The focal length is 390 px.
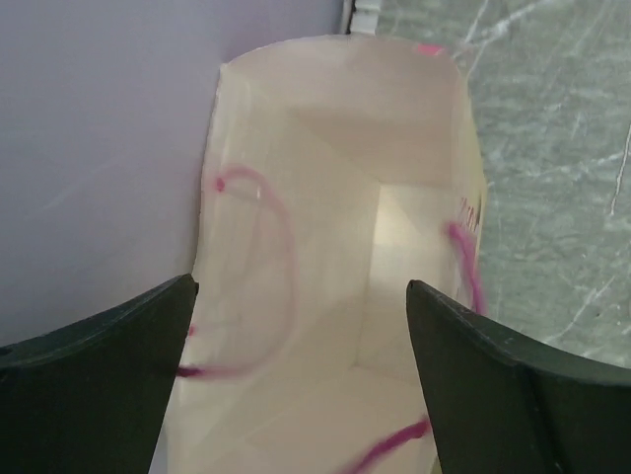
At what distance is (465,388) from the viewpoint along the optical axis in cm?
9.0

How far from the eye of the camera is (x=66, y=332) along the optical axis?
0.293 feet

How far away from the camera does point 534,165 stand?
405 mm

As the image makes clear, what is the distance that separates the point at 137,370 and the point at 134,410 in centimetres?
1.0

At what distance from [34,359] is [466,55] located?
470 mm

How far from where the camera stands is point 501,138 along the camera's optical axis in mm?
411

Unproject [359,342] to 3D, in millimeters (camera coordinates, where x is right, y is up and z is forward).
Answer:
(50, -112, 423)

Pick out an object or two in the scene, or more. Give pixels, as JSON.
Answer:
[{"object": "empty bag", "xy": [325, 247]}]

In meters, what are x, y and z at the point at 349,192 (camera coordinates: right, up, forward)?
(0.034, 0.046, 0.373)

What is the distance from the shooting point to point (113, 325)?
3.66 inches

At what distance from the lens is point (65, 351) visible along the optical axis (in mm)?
76

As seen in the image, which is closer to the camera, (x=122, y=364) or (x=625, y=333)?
(x=122, y=364)

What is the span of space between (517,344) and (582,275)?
15.23 inches

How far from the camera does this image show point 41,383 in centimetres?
6.7

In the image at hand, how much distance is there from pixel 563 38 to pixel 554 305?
28.3 centimetres

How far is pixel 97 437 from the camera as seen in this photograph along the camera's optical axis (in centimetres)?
8.4

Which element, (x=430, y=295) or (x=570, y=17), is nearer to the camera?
(x=430, y=295)

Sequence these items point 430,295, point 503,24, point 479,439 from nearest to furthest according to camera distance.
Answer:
1. point 479,439
2. point 430,295
3. point 503,24
